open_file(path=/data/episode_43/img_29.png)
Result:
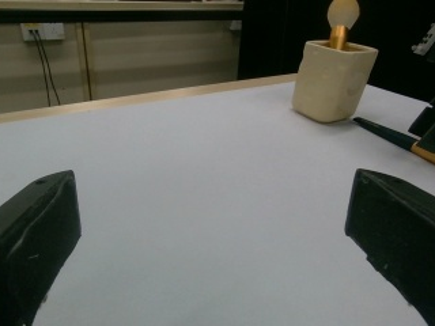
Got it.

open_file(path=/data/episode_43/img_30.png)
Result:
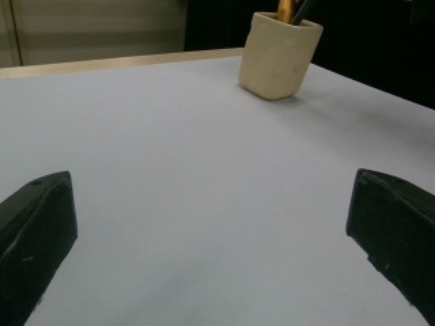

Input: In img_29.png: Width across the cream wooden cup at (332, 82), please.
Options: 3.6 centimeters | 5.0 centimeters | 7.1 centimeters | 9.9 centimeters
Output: 9.9 centimeters
